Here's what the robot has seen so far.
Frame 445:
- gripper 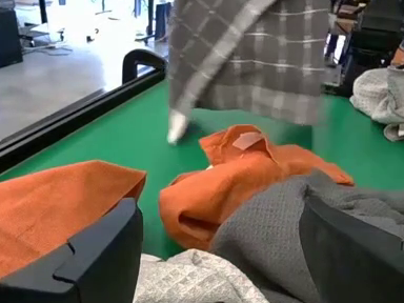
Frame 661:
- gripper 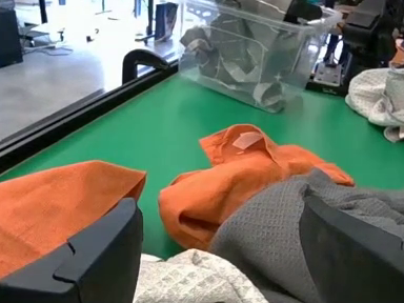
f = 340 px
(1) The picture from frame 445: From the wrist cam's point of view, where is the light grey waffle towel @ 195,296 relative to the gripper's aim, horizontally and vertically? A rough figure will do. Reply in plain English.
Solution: 0.01 metres to the left and 0.09 metres down to line up with the light grey waffle towel @ 195,296.
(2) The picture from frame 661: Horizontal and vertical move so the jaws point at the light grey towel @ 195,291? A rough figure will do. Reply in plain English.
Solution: 0.01 metres to the left and 0.09 metres down in the gripper frame.
